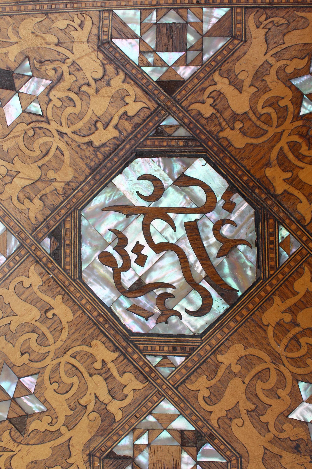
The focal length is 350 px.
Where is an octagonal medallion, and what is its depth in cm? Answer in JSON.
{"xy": [168, 245], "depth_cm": 23.7}
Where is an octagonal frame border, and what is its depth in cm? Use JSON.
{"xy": [227, 316], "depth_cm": 23.5}
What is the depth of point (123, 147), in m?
0.241
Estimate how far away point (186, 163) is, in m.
0.239
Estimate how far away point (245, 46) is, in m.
0.236
